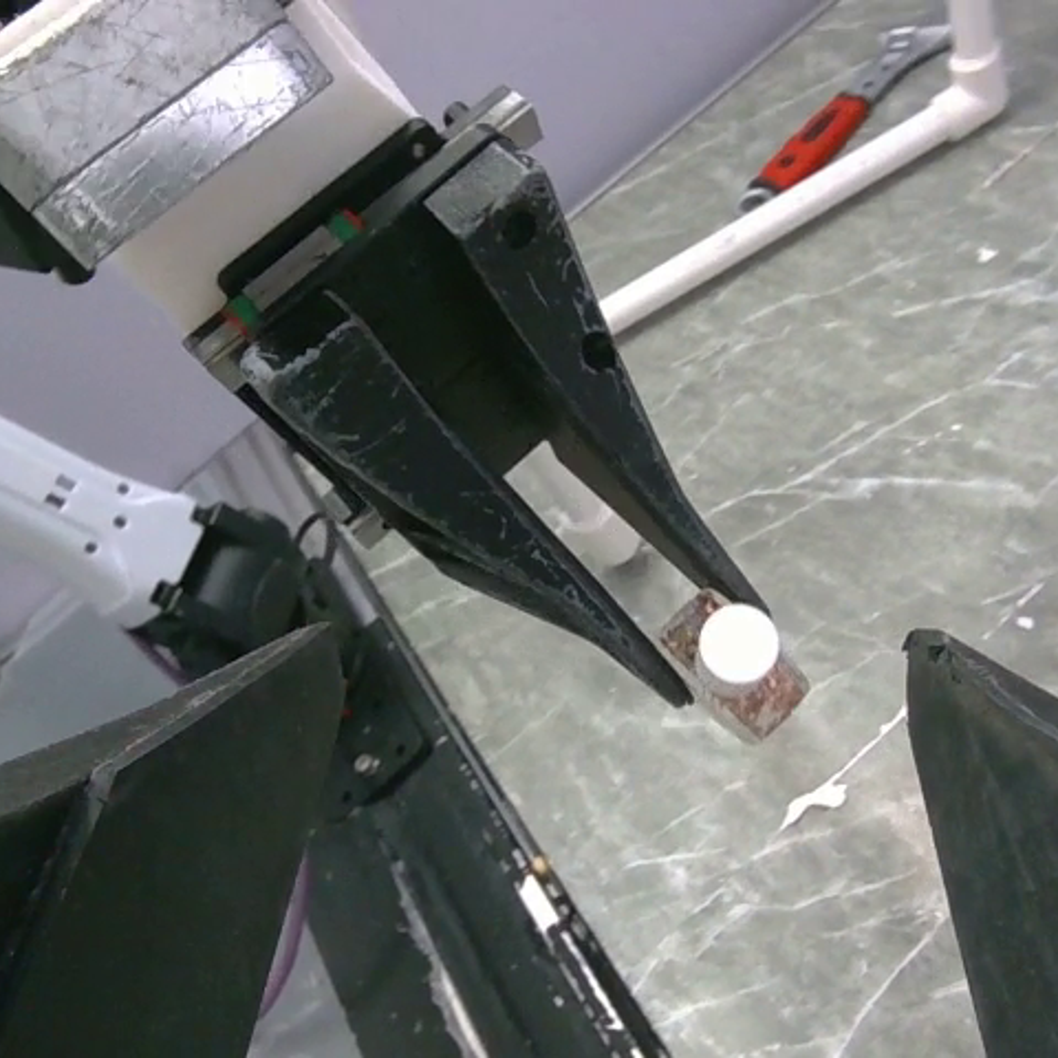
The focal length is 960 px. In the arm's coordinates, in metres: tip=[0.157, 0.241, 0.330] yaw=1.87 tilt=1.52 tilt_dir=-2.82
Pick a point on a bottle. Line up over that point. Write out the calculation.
Bottle: pixel (741, 662)
Where the gripper would land: (947, 1013)
Error right in the picture ≈ 0.008 m (measured parallel to the ground, though from here the point appears left of the landing spot)
Error up in the picture ≈ 0.016 m
Picture right, in the arm's axes = (cos(yaw), sin(yaw)) = (cos(1.87), sin(1.87)) = (-0.295, 0.956)
Picture up, in the arm's axes = (-sin(yaw), cos(yaw)) = (-0.956, -0.295)
Move = error right × picture right + error up × picture up = 0.008 × (-0.295, 0.956) + 0.016 × (-0.956, -0.295) = (-0.018, 0.003) m
Goal = tip + move = (0.157, 0.241) + (-0.018, 0.003) = (0.139, 0.244) m
Length of the move = √((-0.018)² + 0.003²) = 0.018 m
Lined up before moving (within 0.02 m)? 0.018 < 0.02, so yes
